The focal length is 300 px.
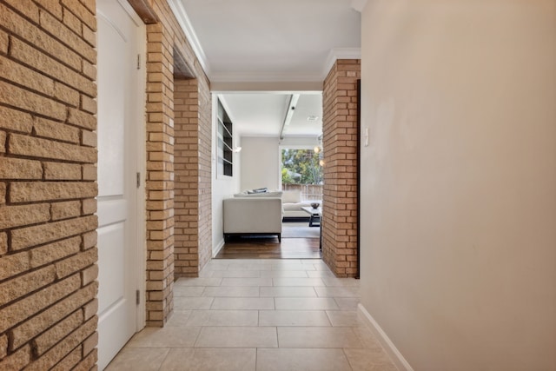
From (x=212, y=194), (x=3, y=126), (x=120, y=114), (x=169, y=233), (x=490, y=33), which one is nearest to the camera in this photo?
(x=3, y=126)

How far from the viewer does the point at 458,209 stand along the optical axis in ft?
3.53

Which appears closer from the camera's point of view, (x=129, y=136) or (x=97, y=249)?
(x=97, y=249)

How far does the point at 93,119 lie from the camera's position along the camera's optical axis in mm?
1185

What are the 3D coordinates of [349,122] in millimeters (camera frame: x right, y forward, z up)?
(758, 3180, 671)

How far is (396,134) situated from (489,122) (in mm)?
694

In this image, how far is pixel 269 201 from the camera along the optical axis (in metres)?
5.12

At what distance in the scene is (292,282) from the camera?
298 centimetres

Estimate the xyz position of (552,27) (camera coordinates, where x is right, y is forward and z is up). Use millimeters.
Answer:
(674, 737, 388)

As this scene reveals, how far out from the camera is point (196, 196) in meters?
3.21

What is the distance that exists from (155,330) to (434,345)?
1664 millimetres

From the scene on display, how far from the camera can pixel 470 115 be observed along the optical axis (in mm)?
1019

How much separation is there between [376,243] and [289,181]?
7.34m

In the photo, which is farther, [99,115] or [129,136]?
[129,136]

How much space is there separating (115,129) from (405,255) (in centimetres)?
168

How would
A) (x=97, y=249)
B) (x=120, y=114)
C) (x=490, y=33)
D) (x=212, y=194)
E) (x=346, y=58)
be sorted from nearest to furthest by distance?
1. (x=490, y=33)
2. (x=97, y=249)
3. (x=120, y=114)
4. (x=346, y=58)
5. (x=212, y=194)

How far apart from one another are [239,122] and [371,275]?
562 centimetres

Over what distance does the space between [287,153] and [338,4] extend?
6.91m

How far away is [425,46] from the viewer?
1317mm

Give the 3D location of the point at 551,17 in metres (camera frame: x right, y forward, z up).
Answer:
(0.67, 0.74, 0.41)

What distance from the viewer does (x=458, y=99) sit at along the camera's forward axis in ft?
3.55

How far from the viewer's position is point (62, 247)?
3.33 feet

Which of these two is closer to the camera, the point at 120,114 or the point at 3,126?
the point at 3,126
